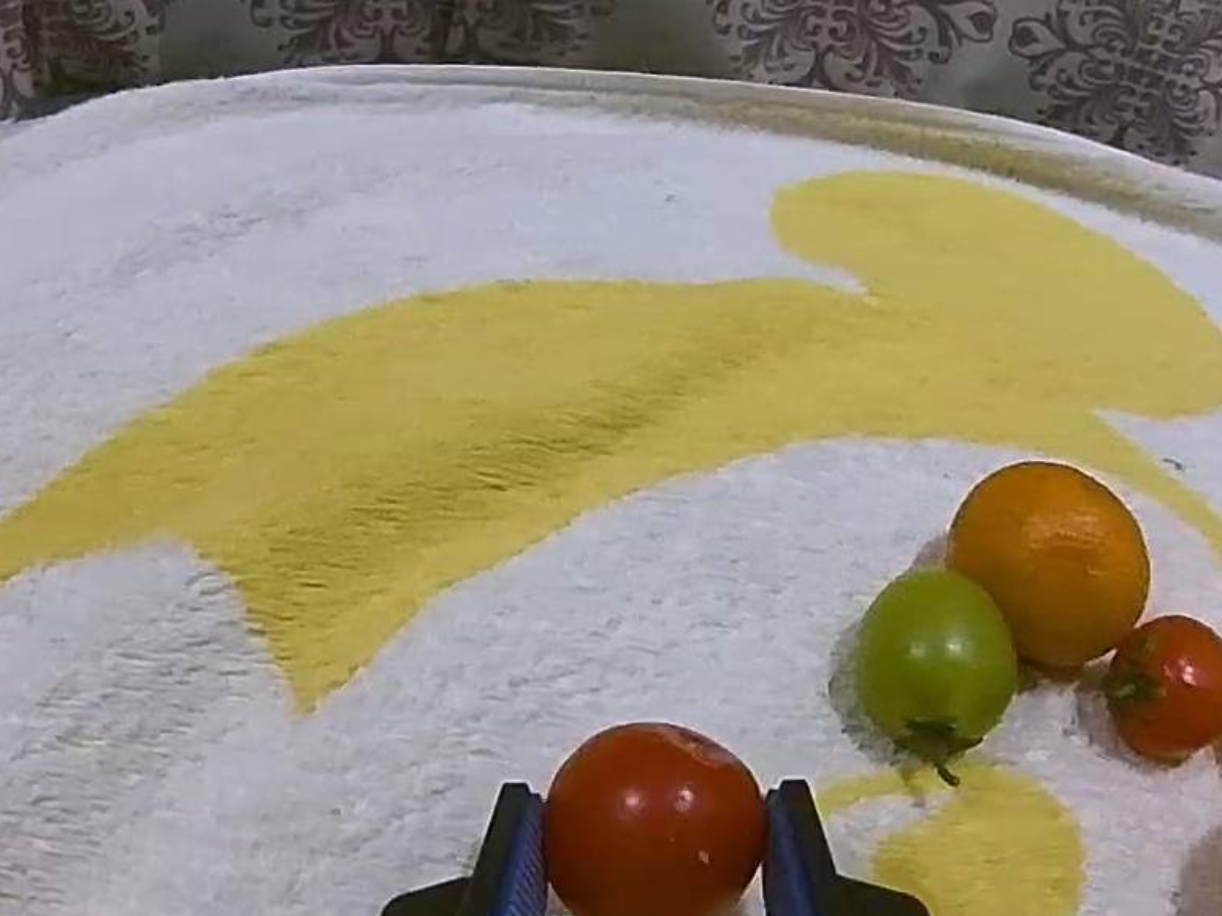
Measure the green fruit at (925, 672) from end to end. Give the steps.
Physical span ≈ 2.8 cm
Opposite edges: (878, 726), (990, 599)
Span in the image = √((990 − 878)² + (726 − 599)²) = 169 px
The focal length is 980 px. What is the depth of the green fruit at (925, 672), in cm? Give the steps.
Distance = focal length × physical span / span in the image = 980 × 2.8 / 169 = 16.2 cm
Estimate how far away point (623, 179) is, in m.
0.284
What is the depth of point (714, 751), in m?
0.122
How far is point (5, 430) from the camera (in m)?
0.176
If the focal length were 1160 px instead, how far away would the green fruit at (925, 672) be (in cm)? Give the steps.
Distance = focal length × physical span / span in the image = 1160 × 2.8 / 169 = 19.2 cm
